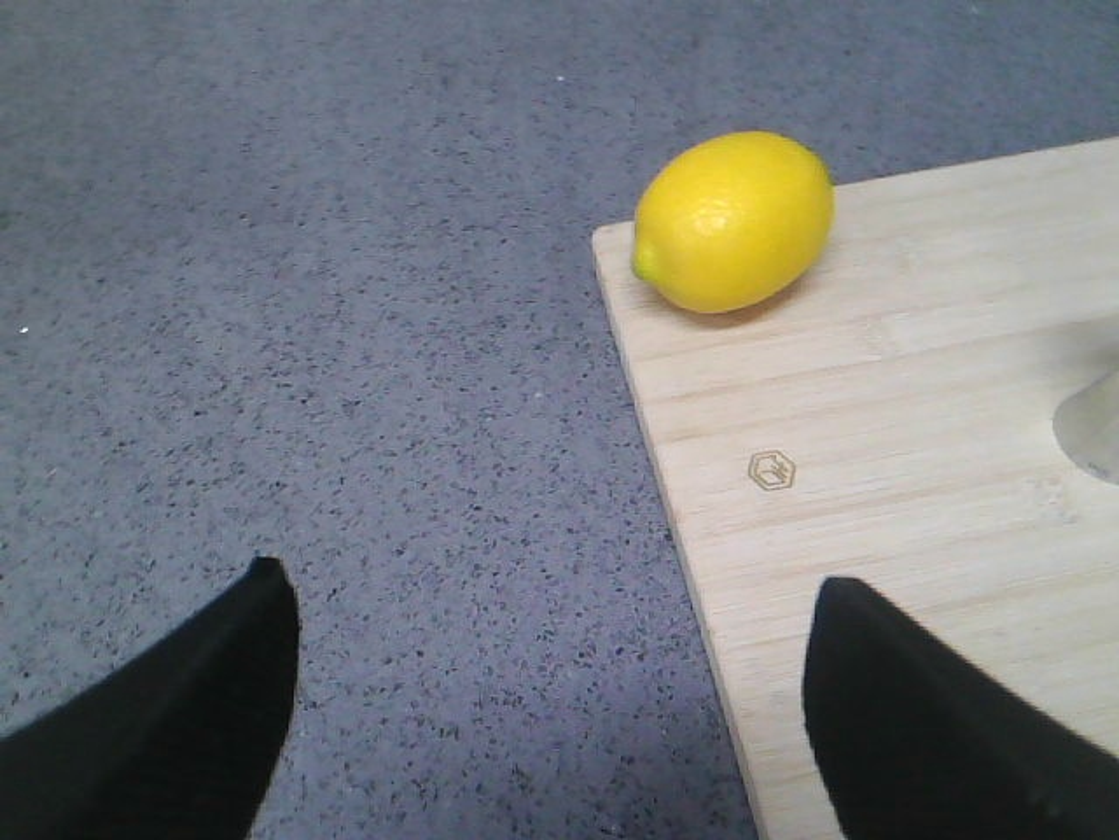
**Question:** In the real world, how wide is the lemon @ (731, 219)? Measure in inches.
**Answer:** about 3.0 in

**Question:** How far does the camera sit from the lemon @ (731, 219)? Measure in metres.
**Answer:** about 0.317 m

